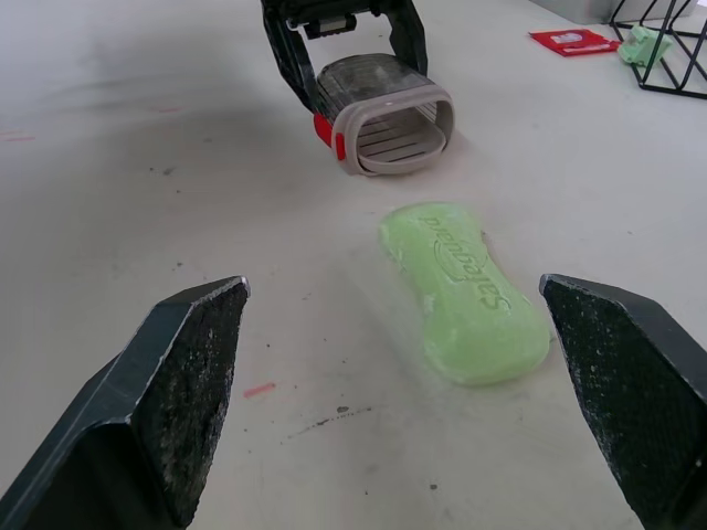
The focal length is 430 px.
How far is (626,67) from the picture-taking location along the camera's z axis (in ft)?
1.284

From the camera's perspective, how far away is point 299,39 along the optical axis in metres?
0.258

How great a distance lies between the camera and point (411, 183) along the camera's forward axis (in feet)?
0.814

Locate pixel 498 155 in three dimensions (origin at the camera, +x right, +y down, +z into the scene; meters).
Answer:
(0.093, -0.071, 0.278)

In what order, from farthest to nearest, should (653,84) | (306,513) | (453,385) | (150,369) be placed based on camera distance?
(653,84)
(453,385)
(306,513)
(150,369)

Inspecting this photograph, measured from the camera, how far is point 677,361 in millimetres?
63

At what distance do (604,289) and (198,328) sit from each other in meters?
0.077

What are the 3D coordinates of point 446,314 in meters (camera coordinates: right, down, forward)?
(0.033, 0.018, 0.157)

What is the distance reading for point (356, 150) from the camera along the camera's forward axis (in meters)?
0.239

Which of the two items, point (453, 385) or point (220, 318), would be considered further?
point (453, 385)

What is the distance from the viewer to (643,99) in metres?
0.355

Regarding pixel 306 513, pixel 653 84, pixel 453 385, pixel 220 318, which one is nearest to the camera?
pixel 220 318

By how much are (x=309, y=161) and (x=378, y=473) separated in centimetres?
18.1

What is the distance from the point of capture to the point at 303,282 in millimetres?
189

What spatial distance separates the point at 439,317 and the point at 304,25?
0.213 meters

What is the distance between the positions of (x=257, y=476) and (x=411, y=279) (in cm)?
9.4

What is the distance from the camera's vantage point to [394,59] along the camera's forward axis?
0.902ft

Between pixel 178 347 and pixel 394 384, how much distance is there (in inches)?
4.03

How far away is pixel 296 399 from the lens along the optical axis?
0.494ft

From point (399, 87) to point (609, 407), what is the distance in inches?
8.20

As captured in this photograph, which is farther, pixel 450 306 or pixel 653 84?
pixel 653 84

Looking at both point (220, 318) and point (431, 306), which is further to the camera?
point (431, 306)

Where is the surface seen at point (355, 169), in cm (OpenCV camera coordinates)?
(0.0, -5.5, 24.8)
